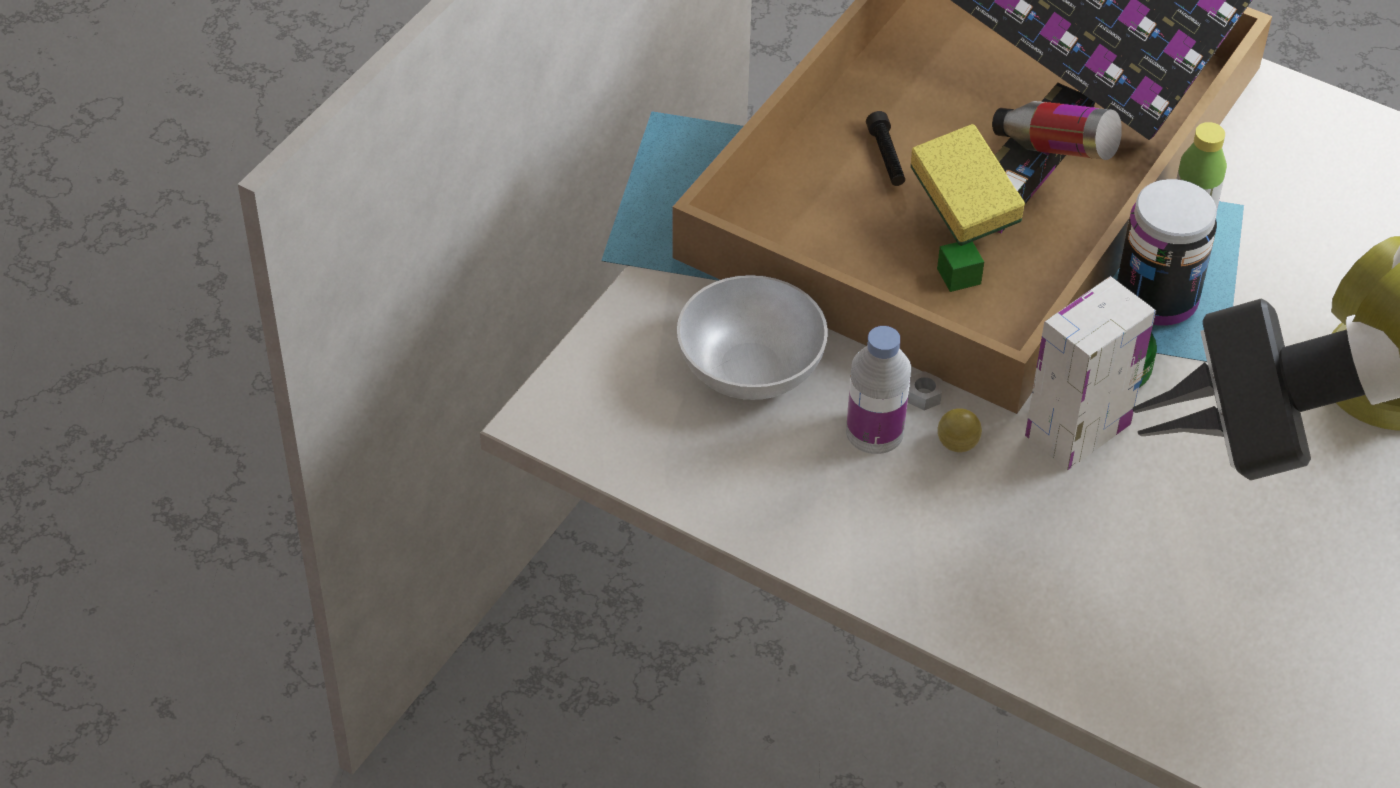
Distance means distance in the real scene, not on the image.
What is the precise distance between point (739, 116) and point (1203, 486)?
44.43 inches

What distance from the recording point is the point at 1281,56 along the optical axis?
4066 mm

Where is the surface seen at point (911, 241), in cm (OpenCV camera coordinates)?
(22.1, -15.9, 265.5)

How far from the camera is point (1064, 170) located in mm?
2727

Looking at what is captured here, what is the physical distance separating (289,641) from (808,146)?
3.398 ft

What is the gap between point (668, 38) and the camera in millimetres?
3082

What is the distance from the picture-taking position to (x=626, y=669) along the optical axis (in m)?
3.277

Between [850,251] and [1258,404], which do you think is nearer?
[1258,404]

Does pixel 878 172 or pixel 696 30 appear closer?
pixel 878 172

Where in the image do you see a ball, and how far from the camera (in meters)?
(959, 430), 2.443 meters

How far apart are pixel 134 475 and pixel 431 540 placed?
0.599 meters

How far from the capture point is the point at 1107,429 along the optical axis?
2.466 metres

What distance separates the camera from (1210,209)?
2.506 meters

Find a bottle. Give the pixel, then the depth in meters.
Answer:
[878,393], 2.404 meters

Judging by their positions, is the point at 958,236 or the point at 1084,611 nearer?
the point at 1084,611

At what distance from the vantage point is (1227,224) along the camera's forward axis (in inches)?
105.56

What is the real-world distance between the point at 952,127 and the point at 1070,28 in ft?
0.550

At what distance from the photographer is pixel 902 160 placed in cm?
273.4

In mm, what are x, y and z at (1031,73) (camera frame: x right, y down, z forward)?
(369, -356, 2828)
